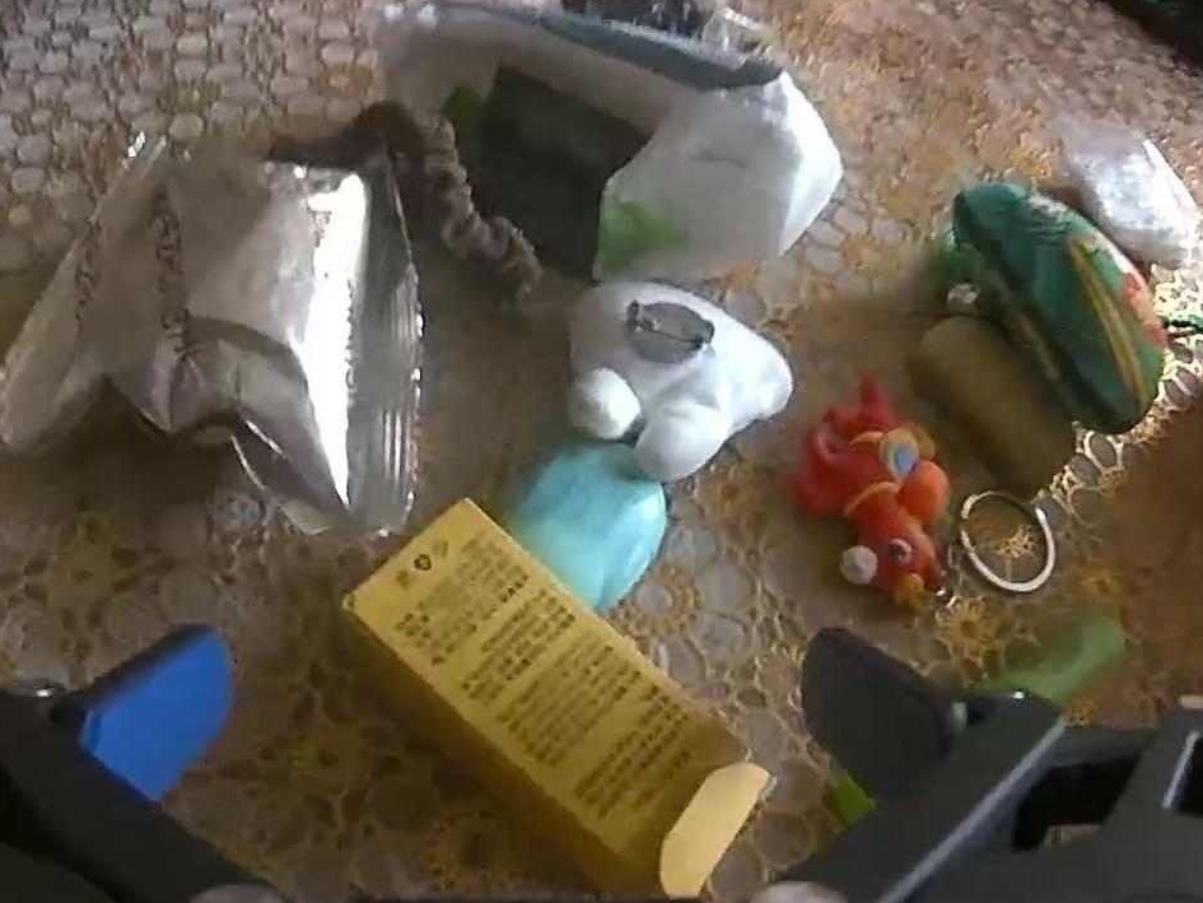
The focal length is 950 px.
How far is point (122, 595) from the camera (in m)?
0.184
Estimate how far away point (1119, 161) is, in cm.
28.5
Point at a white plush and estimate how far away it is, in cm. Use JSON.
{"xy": [670, 368], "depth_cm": 19.9}
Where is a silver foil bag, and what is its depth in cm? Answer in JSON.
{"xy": [238, 324], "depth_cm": 17.6}
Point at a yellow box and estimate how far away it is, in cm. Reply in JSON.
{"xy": [542, 687], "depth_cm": 15.4}
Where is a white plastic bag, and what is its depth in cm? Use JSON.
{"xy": [670, 144], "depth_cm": 20.5}
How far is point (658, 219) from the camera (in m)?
0.224
